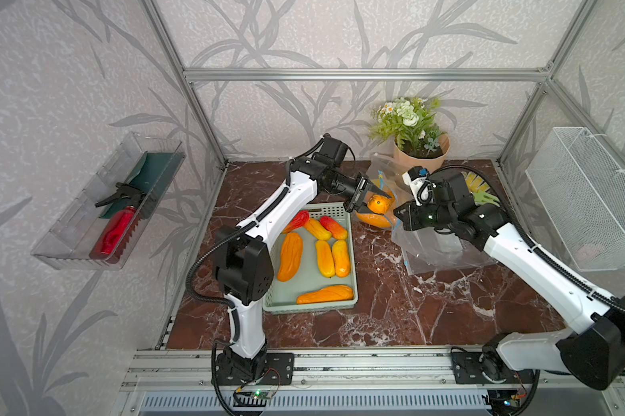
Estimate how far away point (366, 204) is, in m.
0.741
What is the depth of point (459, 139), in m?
1.204
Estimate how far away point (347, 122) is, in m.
1.137
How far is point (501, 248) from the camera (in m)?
0.509
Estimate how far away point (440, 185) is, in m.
0.595
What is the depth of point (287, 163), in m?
0.640
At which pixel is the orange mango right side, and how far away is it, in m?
(340, 251), 0.914 m
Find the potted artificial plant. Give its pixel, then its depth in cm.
(408, 122), 92.3 cm
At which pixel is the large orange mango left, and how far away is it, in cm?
(291, 248), 90.5 cm
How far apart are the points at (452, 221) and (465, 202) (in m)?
0.050
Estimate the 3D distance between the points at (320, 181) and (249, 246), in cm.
21.0
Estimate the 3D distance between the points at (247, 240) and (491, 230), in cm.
42.8
